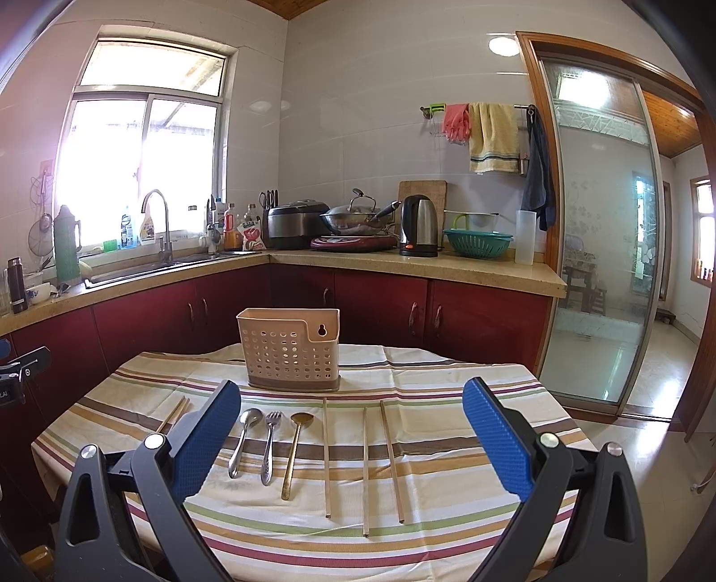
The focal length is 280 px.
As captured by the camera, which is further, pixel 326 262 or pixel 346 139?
pixel 346 139

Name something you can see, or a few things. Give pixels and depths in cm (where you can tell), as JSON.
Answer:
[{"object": "beige perforated utensil holder", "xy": [291, 353], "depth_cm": 48.5}, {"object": "gold spoon", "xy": [292, 452], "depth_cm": 35.0}, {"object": "glass sliding door", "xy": [600, 268]}, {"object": "fork", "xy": [270, 441], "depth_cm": 36.5}, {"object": "steel spoon", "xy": [244, 436], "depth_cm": 37.1}, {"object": "striped tablecloth", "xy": [448, 385], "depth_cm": 51.5}]

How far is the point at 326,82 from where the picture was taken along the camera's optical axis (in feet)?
4.618

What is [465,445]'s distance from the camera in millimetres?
348

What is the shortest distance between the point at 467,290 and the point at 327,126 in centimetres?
144.2

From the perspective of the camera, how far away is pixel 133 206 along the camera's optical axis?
1.038m

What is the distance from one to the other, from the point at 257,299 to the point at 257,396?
752 mm

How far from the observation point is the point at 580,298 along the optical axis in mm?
1046

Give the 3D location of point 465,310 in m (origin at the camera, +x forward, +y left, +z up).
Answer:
(0.771, -0.348, -0.011)

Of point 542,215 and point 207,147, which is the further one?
point 207,147

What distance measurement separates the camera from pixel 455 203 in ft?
3.982

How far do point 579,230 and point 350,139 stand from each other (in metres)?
1.390

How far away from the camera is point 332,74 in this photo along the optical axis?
1.369 meters

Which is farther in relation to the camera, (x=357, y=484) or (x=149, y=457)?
(x=357, y=484)

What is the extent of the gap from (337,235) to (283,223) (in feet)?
0.925

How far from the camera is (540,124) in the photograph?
0.791 m

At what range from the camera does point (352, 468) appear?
1.061ft

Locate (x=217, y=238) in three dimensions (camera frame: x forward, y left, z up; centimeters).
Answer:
(138.1, 74.1, 38.4)
